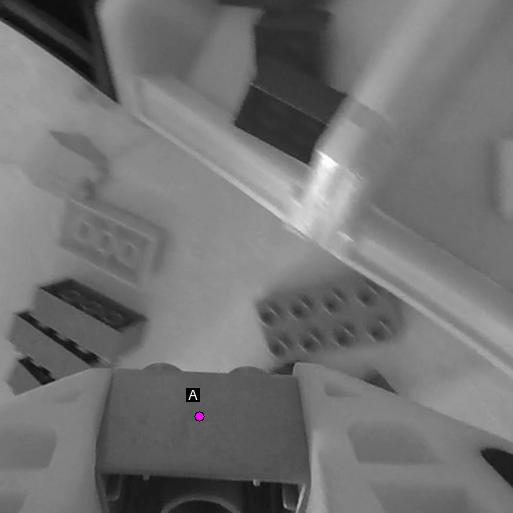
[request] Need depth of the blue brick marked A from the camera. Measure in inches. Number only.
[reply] 3.0
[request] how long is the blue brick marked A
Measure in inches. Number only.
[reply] 1.1
